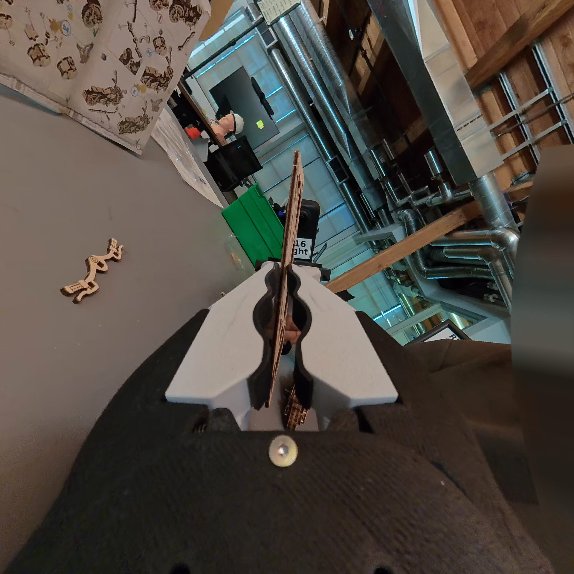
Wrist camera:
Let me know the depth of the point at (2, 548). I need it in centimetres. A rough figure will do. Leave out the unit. 6
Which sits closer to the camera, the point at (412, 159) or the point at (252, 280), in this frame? point at (252, 280)
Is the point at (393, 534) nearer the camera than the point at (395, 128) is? Yes.
